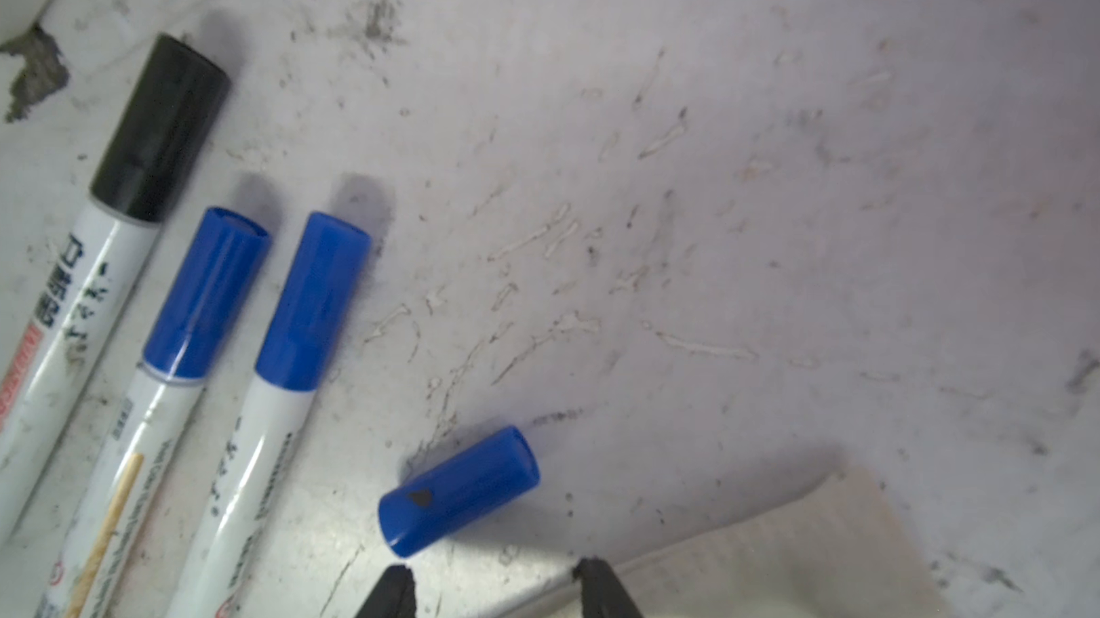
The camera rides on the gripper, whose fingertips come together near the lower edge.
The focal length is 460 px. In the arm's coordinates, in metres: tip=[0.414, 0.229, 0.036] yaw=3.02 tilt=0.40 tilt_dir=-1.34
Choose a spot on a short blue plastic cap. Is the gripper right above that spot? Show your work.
Short blue plastic cap: at (488, 475)
Going straight down, the gripper lands at: (495, 549)
Offset right in the image ~ -0.001 m
Offset up in the image ~ 0.021 m
Image right, in the arm's axes = (cos(yaw), sin(yaw)) = (cos(3.02), sin(3.02)) = (-0.993, 0.121)
Image up, in the arm's axes = (-sin(yaw), cos(yaw)) = (-0.121, -0.993)
Move = offset right * image right + offset up * image up = -0.001 * (-0.993, 0.121) + 0.021 * (-0.121, -0.993) = (-0.002, -0.021) m
New position = tip + move = (0.414, 0.229) + (-0.002, -0.021) = (0.412, 0.208) m
Length of the move = sqrt((-0.002)**2 + (-0.021)**2) = 0.021 m
Lined up (within 0.02 m)? 0.021 >= 0.02, so no
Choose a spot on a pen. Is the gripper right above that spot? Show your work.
Pen: at (230, 243)
Going straight down, the gripper lands at: (495, 549)
Offset right in the image ~ -0.053 m
Offset up in the image ~ 0.066 m
Image right, in the arm's axes = (cos(yaw), sin(yaw)) = (cos(3.02), sin(3.02)) = (-0.993, 0.121)
Image up, in the arm's axes = (-sin(yaw), cos(yaw)) = (-0.121, -0.993)
Move = offset right * image right + offset up * image up = -0.053 * (-0.993, 0.121) + 0.066 * (-0.121, -0.993) = (0.045, -0.072) m
New position = tip + move = (0.414, 0.229) + (0.045, -0.072) = (0.459, 0.157) m
Length of the move = sqrt(0.045**2 + (-0.072)**2) = 0.085 m
Lined up (within 0.02 m)? 0.085 >= 0.02, so no
